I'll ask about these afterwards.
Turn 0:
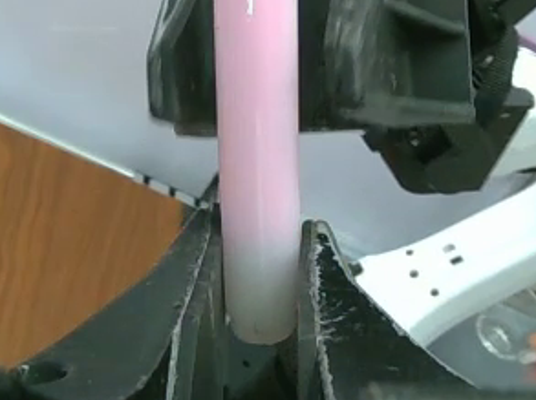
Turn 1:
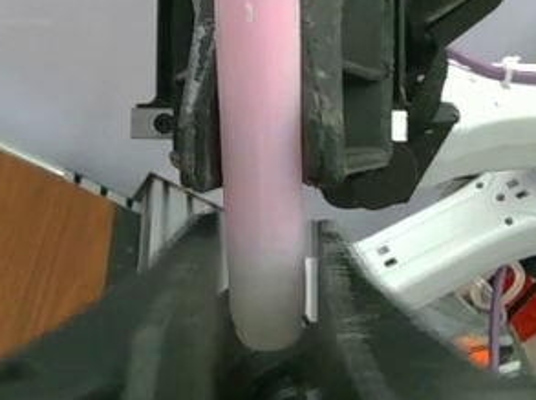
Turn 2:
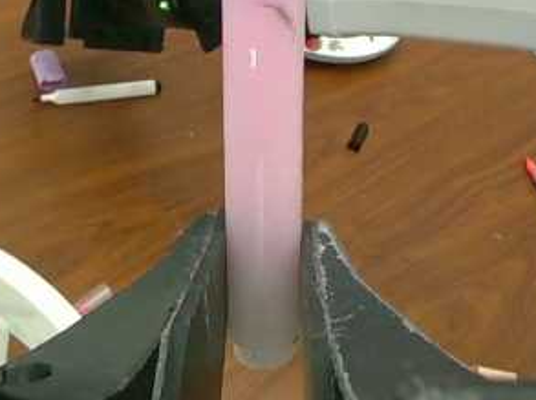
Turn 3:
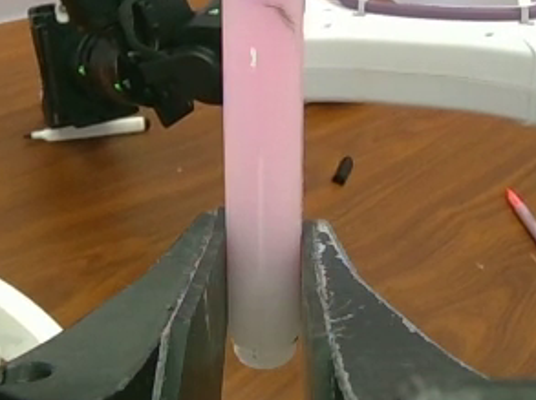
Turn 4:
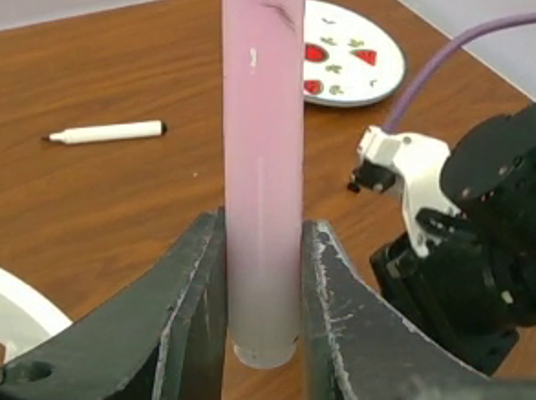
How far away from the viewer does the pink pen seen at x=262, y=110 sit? Estimated at 12.3 centimetres.
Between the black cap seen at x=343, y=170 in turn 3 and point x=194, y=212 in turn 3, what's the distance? About 15.3 centimetres.
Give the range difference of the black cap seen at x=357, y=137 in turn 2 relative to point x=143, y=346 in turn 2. Approximately 57.2 centimetres.
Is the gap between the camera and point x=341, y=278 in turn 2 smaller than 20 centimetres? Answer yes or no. Yes.
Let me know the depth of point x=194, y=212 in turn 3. It's roughly 61.2 centimetres from the lens.
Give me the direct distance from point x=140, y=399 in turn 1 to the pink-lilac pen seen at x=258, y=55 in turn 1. Roughly 5.9 centimetres in a straight line.
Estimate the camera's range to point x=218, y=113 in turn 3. 70.8 centimetres from the camera.
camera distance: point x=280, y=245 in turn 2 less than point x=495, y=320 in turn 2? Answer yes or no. Yes.
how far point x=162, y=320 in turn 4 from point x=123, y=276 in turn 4 Roughly 47.3 centimetres.
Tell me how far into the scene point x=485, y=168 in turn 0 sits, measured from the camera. 33.5 centimetres or so.
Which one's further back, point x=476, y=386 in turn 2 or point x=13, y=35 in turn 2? point x=13, y=35 in turn 2
